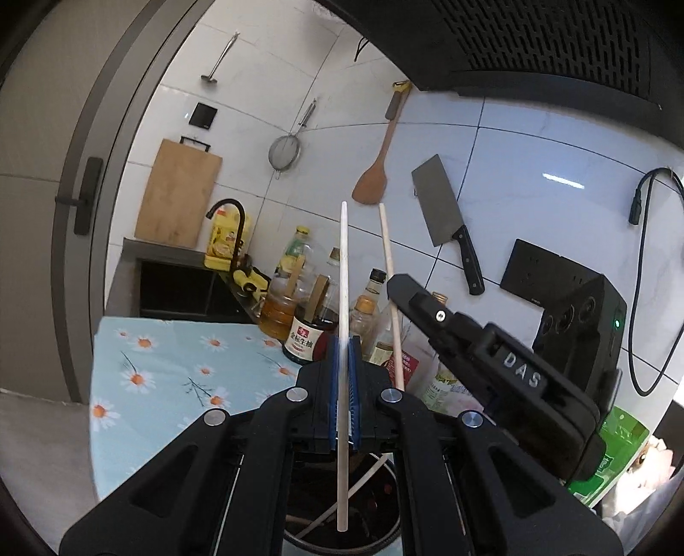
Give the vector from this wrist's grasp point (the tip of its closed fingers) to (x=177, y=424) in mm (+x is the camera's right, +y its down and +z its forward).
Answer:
(-220, 162, 133)

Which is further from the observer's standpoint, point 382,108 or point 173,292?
point 173,292

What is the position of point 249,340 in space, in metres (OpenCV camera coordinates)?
(-0.208, 0.142, 0.564)

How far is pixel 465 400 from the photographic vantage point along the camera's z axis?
0.339 m

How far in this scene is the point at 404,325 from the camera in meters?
0.466

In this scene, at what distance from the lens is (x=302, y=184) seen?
2.774 feet

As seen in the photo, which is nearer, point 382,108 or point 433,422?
point 433,422

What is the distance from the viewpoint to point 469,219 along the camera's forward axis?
1.458 feet

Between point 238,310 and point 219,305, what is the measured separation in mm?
181

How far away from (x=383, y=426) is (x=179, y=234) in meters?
1.006

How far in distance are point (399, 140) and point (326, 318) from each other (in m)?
0.459

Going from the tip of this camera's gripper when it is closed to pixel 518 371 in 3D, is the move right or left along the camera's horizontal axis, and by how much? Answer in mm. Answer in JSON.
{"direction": "right", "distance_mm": 79}

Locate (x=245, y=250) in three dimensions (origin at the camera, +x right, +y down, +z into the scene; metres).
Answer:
(-0.382, -0.109, 0.997)

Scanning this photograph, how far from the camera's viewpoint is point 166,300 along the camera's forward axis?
0.813 meters

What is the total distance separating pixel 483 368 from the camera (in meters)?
0.106

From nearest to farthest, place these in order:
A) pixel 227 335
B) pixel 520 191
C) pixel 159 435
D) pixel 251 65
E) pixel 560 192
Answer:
pixel 159 435
pixel 560 192
pixel 520 191
pixel 227 335
pixel 251 65

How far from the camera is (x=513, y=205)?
38.3 centimetres

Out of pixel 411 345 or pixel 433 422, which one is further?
pixel 411 345

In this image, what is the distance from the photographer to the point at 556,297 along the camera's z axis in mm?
312

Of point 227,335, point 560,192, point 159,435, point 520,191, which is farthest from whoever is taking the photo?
point 227,335

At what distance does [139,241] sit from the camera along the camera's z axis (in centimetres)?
73.9

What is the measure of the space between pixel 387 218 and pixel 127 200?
876 millimetres

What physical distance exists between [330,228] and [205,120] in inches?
25.21

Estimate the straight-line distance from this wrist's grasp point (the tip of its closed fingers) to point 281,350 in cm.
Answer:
48.6

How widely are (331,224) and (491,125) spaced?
485mm

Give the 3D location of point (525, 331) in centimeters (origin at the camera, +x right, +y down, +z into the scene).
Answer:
(30.3, 8.8, 35.0)

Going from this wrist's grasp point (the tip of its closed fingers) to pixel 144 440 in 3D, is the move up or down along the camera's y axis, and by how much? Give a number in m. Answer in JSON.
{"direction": "down", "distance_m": 0.165}
